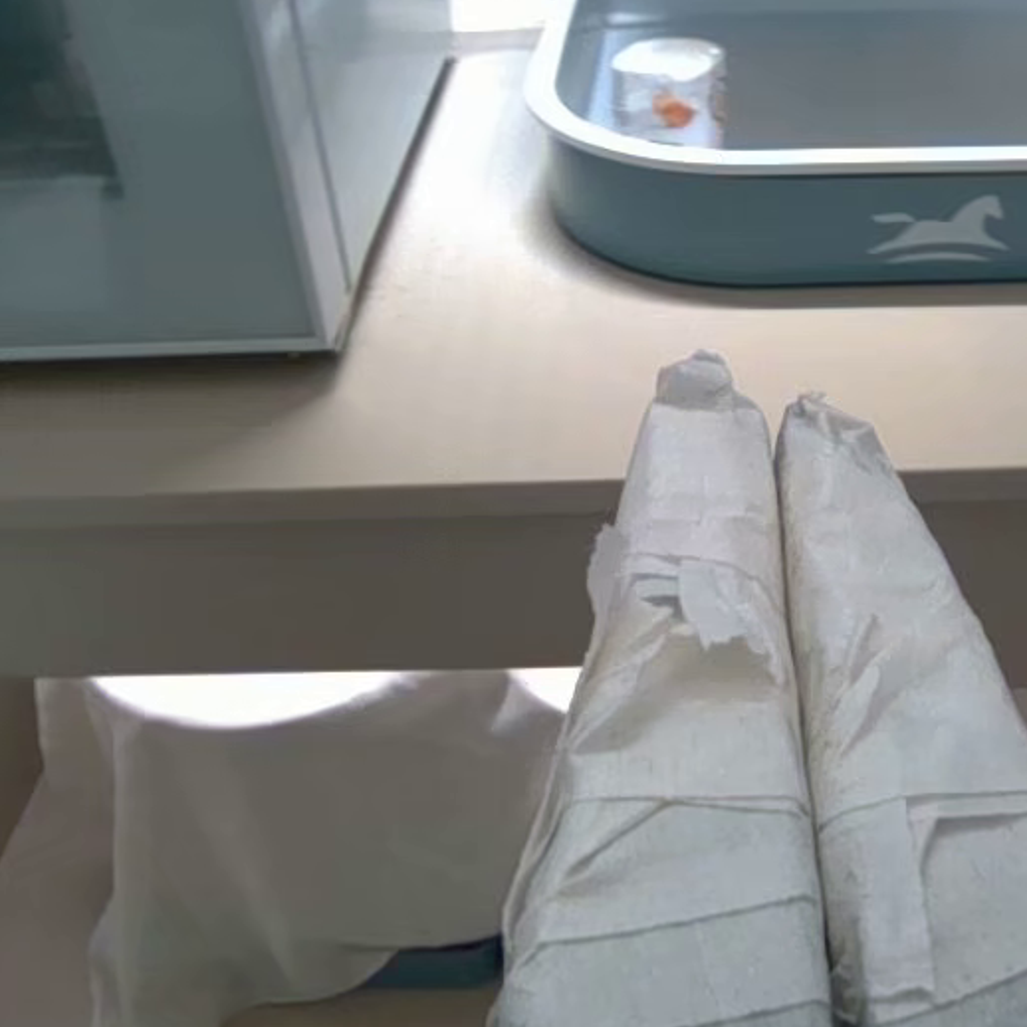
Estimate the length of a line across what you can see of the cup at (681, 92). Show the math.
Real size: about 4.9 cm
Endpoints: (611, 92), (720, 92)
Apparent size = 720 - 611 = 109 px
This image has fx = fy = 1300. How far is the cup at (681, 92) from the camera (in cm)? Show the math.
Depth = focal length * real size / apparent size = 1300 * 4.9 / 109 = 58.4 cm
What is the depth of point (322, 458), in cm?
47.2
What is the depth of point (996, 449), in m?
0.464
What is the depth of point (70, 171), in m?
0.460
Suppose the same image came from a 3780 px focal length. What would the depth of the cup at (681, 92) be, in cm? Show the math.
Depth = focal length * real size / apparent size = 3780 * 4.9 / 109 = 169.9 cm
